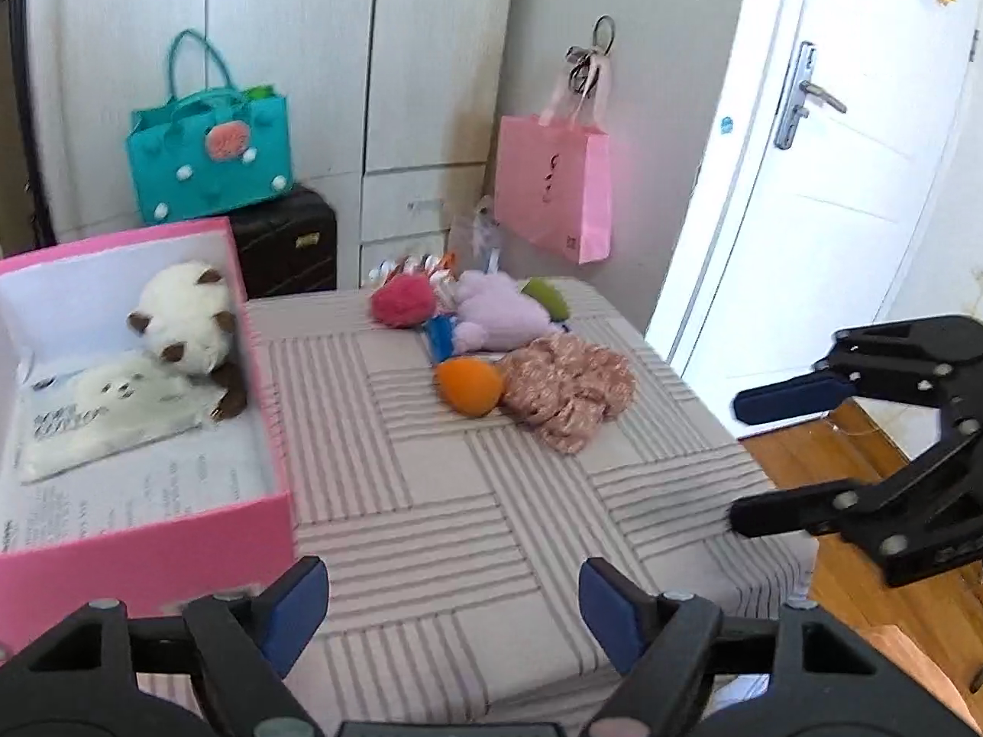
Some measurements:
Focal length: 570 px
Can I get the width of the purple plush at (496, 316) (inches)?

3.1 inches

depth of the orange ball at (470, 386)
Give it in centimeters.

41.0 centimeters

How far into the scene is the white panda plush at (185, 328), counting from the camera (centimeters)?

36.2 centimeters

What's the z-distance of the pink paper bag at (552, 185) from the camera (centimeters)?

105.1 centimeters

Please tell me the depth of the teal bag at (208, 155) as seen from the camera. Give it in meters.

0.839 meters

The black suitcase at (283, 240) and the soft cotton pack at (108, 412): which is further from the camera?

the black suitcase

